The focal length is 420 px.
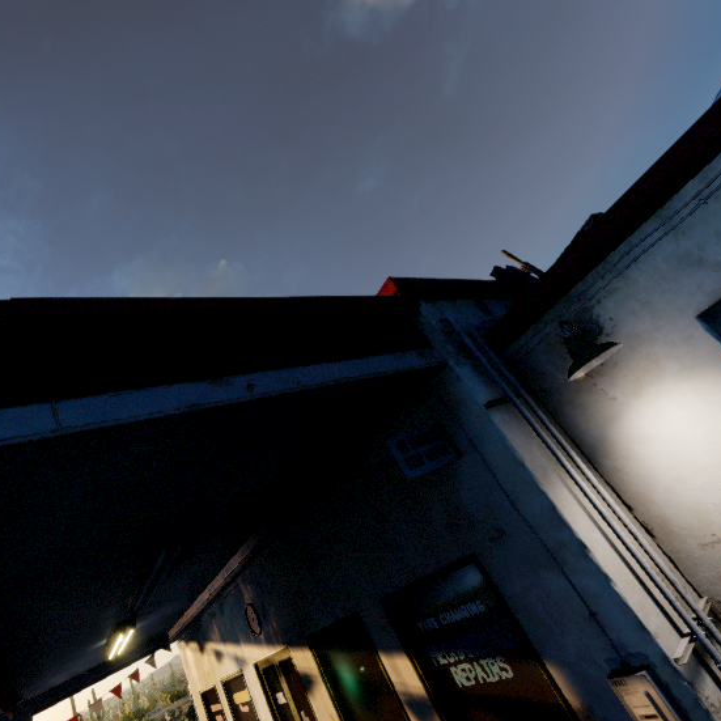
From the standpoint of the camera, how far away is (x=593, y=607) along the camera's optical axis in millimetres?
3151

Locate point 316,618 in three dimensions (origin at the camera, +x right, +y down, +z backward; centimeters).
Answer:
(-67, 387, -606)

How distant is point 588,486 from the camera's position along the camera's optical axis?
369cm

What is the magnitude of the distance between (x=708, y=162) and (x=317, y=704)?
26.7 ft

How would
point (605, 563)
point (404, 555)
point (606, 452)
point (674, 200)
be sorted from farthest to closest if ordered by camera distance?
point (404, 555)
point (606, 452)
point (674, 200)
point (605, 563)

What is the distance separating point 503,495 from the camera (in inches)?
142

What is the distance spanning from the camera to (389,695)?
5.09 metres

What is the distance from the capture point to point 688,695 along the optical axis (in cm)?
276

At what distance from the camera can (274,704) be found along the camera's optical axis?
7.65 m

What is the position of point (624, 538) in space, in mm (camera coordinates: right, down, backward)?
(2013, 1376, -3246)

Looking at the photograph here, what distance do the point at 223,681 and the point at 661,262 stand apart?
461 inches

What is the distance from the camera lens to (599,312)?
377 centimetres

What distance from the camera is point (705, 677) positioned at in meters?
2.89

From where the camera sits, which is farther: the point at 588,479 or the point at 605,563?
the point at 588,479

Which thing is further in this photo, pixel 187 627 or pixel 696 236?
pixel 187 627

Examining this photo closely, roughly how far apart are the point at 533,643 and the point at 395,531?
1606mm

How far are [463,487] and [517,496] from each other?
0.52 metres

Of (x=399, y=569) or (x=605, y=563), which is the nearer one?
(x=605, y=563)

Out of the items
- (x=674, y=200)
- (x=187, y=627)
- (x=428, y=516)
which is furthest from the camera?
(x=187, y=627)

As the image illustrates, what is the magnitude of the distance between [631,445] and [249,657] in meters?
8.24

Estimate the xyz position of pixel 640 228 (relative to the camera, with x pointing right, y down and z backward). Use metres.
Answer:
(2.23, -1.04, -3.51)

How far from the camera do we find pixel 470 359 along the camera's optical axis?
13.5 ft

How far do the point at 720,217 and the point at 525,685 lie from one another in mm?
4098
